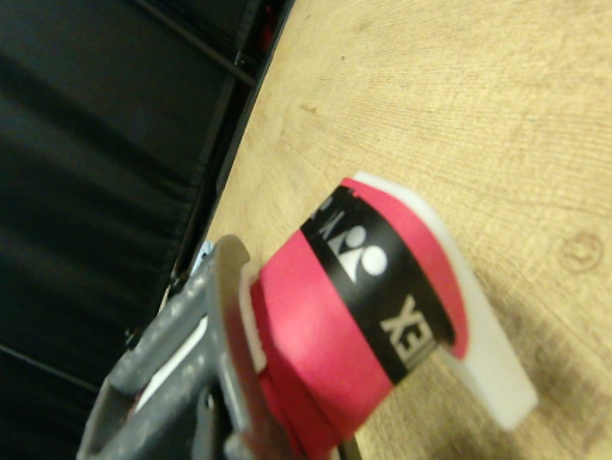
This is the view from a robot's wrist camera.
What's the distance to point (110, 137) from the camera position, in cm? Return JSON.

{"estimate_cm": 62.5}

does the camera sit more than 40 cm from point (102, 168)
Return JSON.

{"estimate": true}

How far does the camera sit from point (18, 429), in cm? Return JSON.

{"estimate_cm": 62.6}

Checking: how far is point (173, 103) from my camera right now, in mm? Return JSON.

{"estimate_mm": 643}

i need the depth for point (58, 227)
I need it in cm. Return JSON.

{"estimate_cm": 62.8}

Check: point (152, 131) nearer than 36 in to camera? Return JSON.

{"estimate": true}

